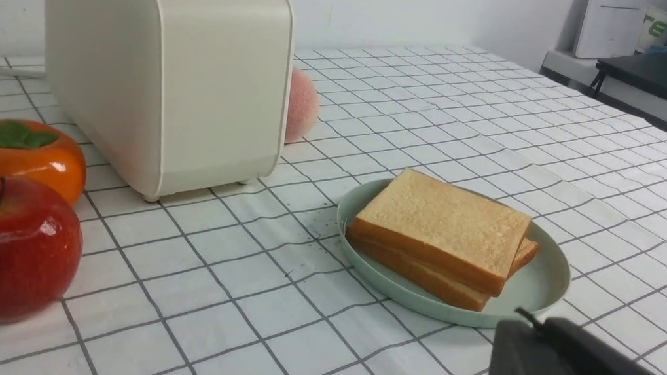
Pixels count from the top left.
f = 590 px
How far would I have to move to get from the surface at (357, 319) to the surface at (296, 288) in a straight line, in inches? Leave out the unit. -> 1.9
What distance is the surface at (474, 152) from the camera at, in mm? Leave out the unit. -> 687
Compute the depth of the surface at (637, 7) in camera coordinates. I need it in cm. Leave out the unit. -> 131.8
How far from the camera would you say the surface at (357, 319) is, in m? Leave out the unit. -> 0.393
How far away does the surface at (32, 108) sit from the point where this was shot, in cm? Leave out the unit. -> 57.3
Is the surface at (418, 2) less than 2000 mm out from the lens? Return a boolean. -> True
